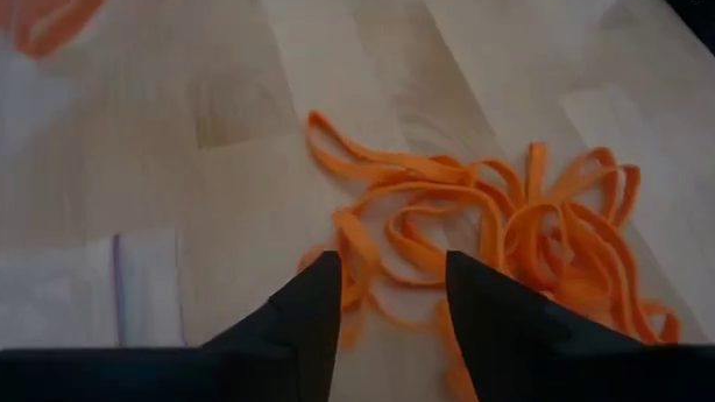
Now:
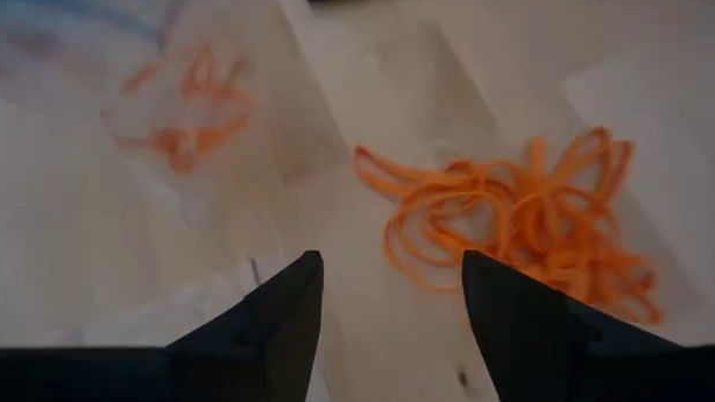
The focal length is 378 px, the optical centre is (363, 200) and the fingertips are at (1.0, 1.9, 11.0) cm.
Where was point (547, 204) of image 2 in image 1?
[552, 218]
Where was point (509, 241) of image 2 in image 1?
[503, 260]
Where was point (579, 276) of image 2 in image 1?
[594, 315]
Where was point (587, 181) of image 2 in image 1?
[590, 205]
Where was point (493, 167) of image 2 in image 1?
[483, 168]
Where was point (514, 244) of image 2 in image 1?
[508, 263]
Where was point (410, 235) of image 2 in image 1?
[371, 235]
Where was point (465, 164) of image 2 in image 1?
[449, 158]
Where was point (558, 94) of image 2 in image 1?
[555, 108]
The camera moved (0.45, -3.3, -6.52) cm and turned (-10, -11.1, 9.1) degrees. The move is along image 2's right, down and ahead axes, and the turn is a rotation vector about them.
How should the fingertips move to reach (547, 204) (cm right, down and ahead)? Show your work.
Same point in image 1: (552, 218)
Lens distortion: small
With the camera's turn undone = (552, 218) rotated by (10, 11.1, -9.1) degrees = (653, 109)
Shift in x = 653 - 547 = 106 px
Pixels from centre = 653 - 363 = 290 px
Depth = (focal length * move right - pixels from centre * move ahead) / shift = (378 * 0.45 - 290 * (-6.52)) / 106 = (170.1 - (-1890.8)) / 106 = 2060.9 / 106 = 19.4 cm
Right of the camera = (x - centre x) * depth / focal length = (547 - 363) * 19.4 / 378 = 9.4 cm
Down from the camera = (y - centre y) * depth / focal length = (204 - 200) * 19.4 / 378 = 0.2 cm
Offset = (right, down, depth) - fingertips = (9.4, 0.2, 19.4) - (1.0, 1.9, 11.0) = (8.4, -1.7, 8.4) cm
Would the fingertips close on that exact spot? no
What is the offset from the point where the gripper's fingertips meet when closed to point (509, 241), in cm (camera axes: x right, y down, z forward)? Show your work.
Same point in image 1: (503, 260)
Lens distortion: small
With the camera's turn undone = (503, 260) rotated by (10, 11.1, -9.1) degrees = (596, 165)
Shift in x = 596 - 509 = 87 px
Pixels from centre = 596 - 363 = 233 px
Depth = (focal length * move right - pixels from centre * move ahead) / shift = (378 * 0.45 - 233 * (-6.52)) / 87 = (170.1 - (-1519.16)) / 87 = 1689.26 / 87 = 19.4 cm
Right of the camera = (x - centre x) * depth / focal length = (509 - 363) * 19.4 / 378 = 7.5 cm
Down from the camera = (y - centre y) * depth / focal length = (241 - 200) * 19.4 / 378 = 2.1 cm
Offset = (right, down, depth) - fingertips = (7.5, 2.1, 19.4) - (1.0, 1.9, 11.0) = (6.5, 0.2, 8.4) cm
Would the fingertips close on that exact spot? no
